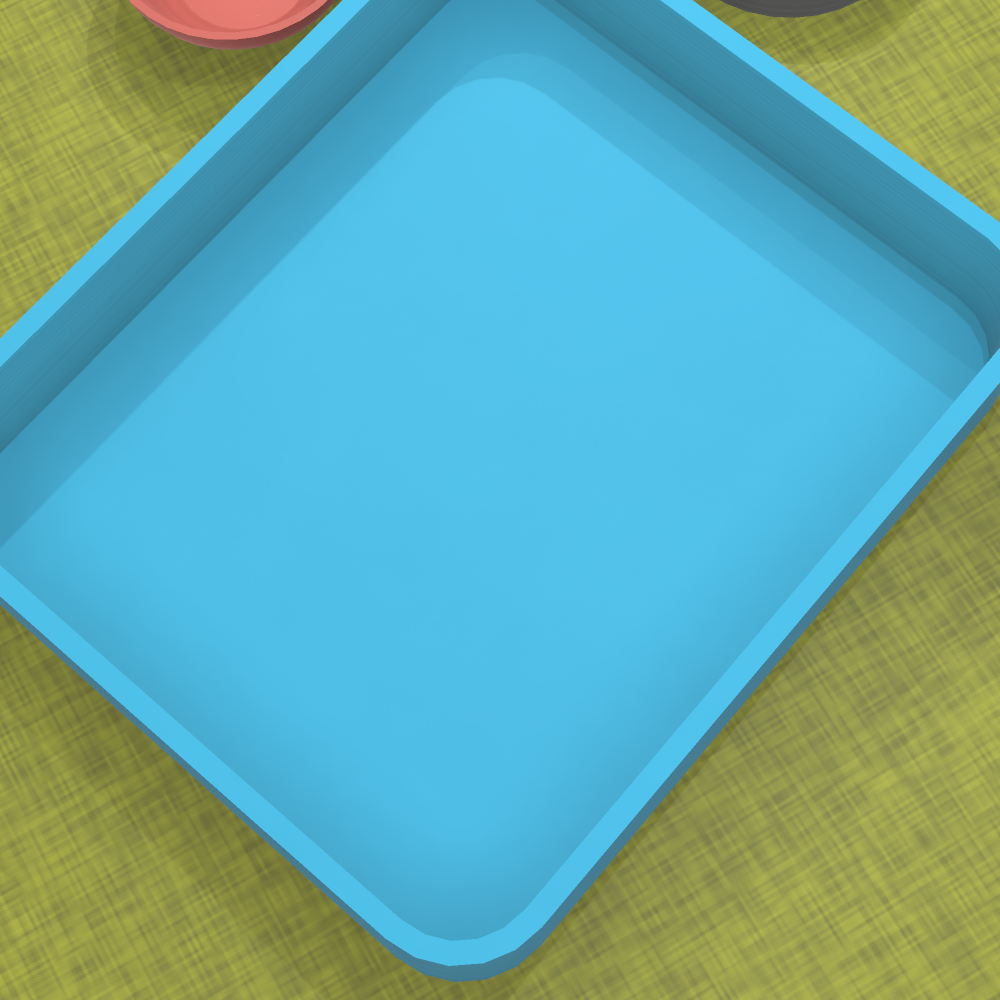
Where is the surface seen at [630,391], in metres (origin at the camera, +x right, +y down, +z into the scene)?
(0.046, -0.039, 0.720)

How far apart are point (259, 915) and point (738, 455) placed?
8.95 inches

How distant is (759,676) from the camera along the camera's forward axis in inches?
26.04

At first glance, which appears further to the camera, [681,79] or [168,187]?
[681,79]

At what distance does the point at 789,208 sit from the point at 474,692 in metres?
0.214

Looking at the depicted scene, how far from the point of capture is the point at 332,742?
2.233ft

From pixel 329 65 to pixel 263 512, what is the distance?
0.162 meters

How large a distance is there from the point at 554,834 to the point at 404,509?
12.4 cm

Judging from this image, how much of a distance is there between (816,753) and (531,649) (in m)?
0.102

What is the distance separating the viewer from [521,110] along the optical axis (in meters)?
0.756

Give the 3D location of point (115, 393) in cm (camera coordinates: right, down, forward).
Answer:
(-13.7, -3.8, 72.1)

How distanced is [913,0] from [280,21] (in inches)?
9.48

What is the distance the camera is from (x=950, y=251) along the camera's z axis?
70.8 centimetres

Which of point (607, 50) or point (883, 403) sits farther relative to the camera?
point (607, 50)

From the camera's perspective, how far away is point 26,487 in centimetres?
71.0

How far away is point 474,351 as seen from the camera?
28.56 inches

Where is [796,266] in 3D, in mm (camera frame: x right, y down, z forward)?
(107, -85, 735)

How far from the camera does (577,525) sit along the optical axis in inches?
27.72

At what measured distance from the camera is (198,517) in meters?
0.706

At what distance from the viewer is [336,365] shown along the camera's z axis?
72.4 centimetres

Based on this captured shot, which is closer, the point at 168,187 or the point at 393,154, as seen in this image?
the point at 168,187
